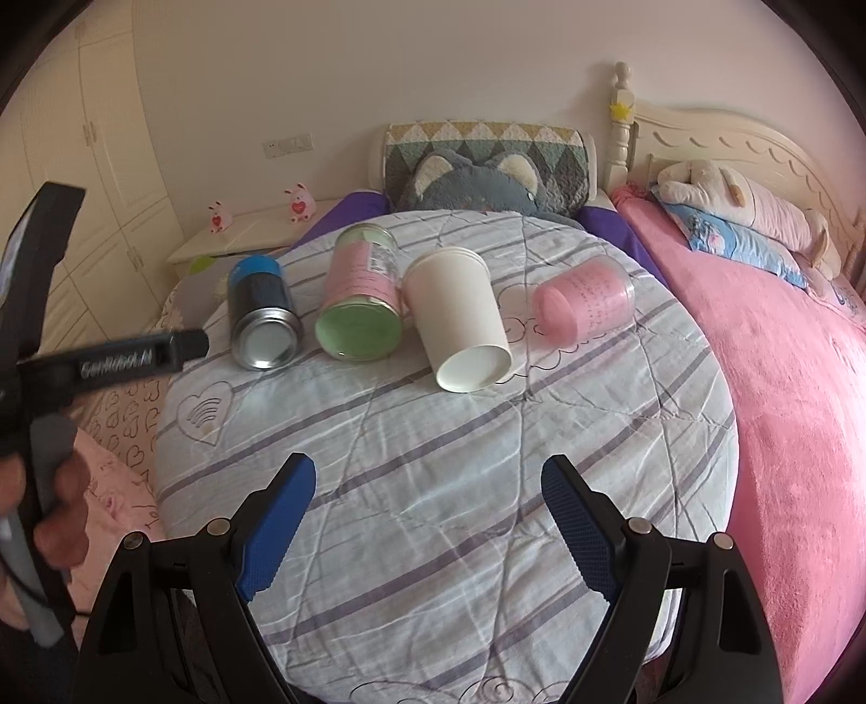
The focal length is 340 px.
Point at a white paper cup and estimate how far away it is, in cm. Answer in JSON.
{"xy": [449, 297], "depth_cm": 22.8}
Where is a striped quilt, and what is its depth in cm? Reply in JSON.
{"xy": [428, 578], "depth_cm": 15.3}
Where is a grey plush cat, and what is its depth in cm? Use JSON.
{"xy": [446, 182], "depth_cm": 85.2}
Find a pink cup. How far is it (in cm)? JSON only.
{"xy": [588, 301], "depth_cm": 22.4}
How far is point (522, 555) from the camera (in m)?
0.155
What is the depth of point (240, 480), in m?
0.198
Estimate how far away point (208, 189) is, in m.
1.300
